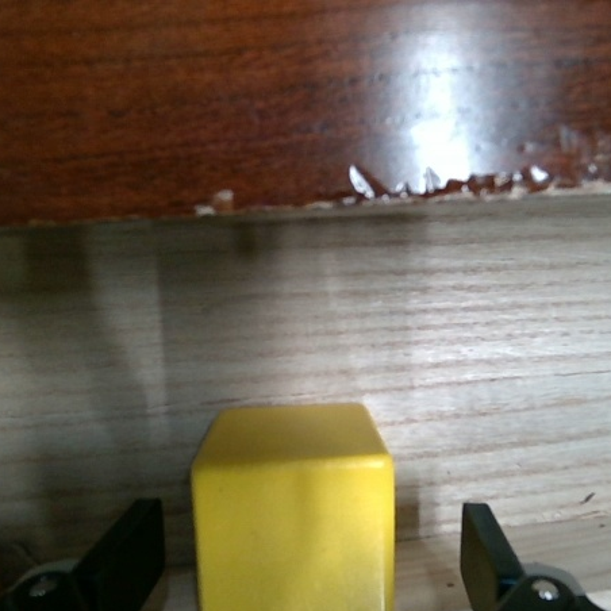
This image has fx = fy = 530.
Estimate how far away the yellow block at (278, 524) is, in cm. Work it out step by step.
Physical span ≈ 4.8 cm
Edge pixels: (196, 530), (394, 518)
Span in pixels = √((394 − 196)² + (530 − 518)²) = 198 px
Distance = focal length × physical span ÷ span in pixels = 530 × 4.8 ÷ 198 = 12.8 cm
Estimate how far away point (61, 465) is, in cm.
16.4
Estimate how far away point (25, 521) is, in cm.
16.5
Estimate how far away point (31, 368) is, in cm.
15.9
